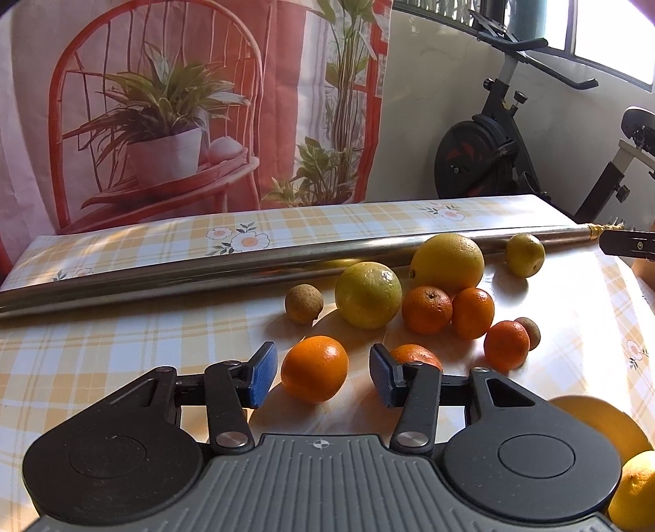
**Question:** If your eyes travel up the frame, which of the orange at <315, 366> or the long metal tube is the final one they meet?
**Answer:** The long metal tube.

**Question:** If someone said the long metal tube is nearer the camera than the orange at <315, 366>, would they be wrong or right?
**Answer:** Wrong.

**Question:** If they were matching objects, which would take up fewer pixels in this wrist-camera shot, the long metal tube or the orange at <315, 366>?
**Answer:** The long metal tube.

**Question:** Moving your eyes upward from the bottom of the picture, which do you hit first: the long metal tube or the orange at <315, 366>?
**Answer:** The orange.

